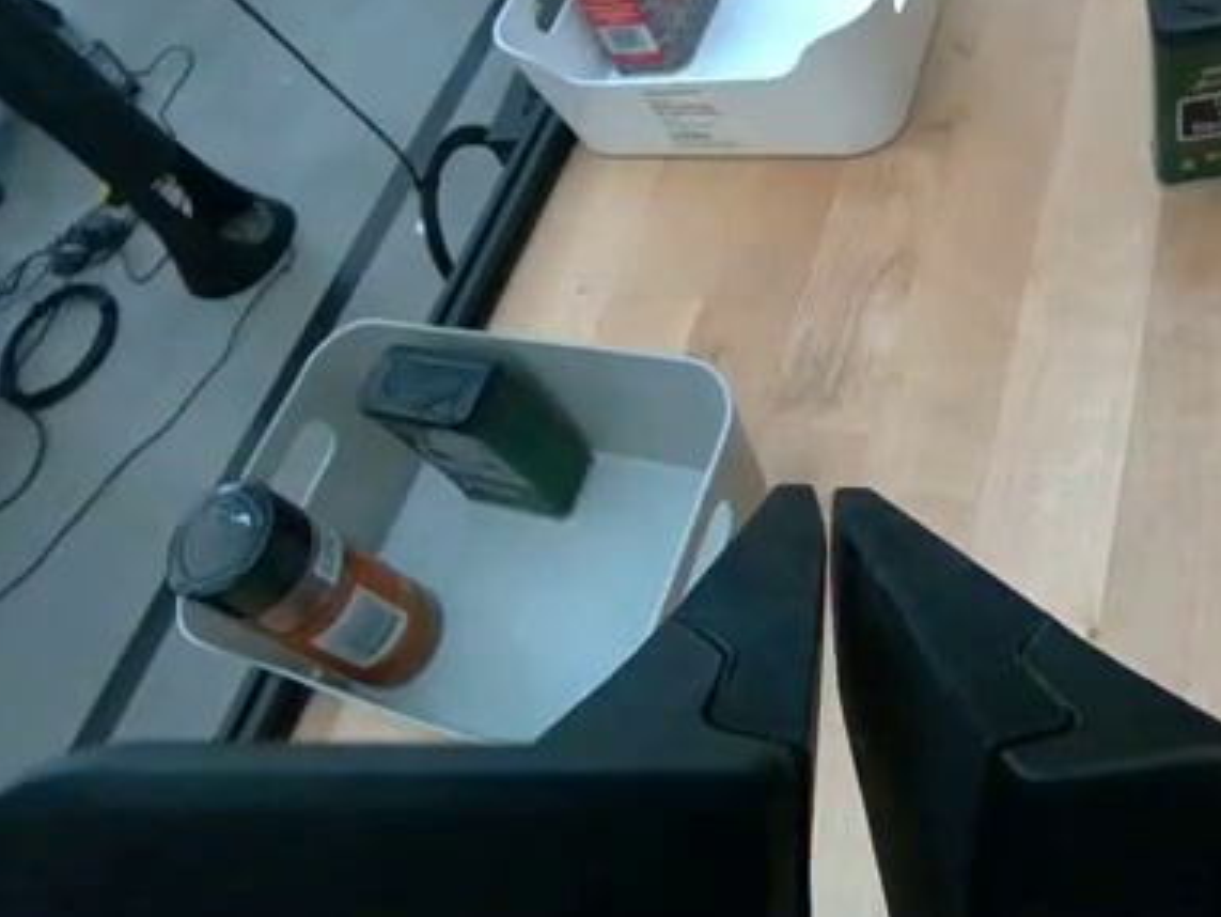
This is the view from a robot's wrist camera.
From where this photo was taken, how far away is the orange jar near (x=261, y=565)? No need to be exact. 34 centimetres or so.
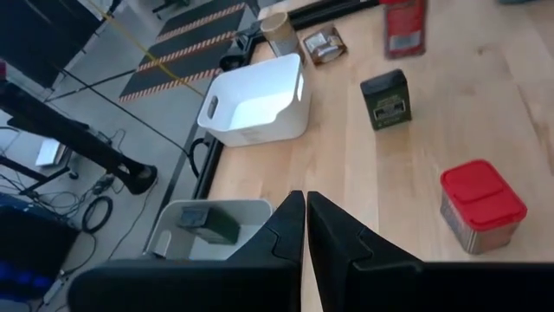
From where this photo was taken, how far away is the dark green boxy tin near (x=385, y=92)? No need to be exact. 38 centimetres or so.
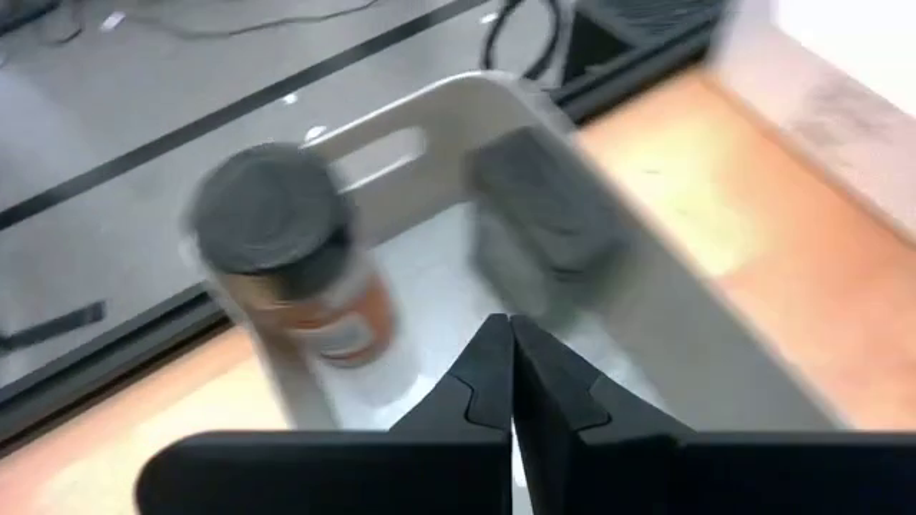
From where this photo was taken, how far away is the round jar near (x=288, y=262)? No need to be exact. 12 centimetres or so.
